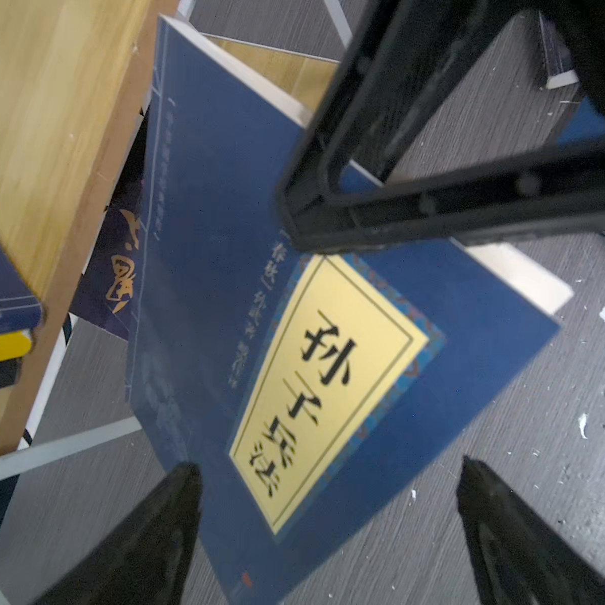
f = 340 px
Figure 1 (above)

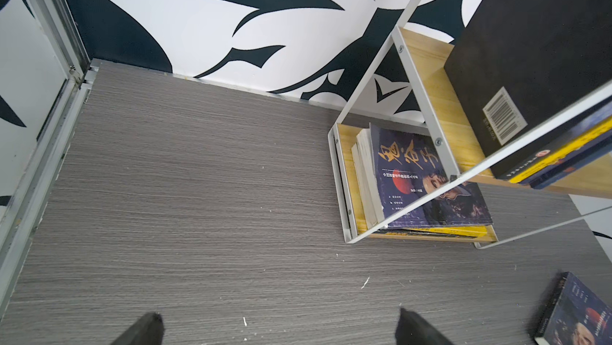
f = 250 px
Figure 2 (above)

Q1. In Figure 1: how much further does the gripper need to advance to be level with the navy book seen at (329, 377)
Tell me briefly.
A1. I'd say 1.2 cm.

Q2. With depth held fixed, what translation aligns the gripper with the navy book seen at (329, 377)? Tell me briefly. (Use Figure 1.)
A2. Needs 0.1 cm right and 2.5 cm up to point at the navy book seen at (329, 377).

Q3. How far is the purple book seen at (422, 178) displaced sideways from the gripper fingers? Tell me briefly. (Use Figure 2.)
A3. It comes to 22.5 cm right.

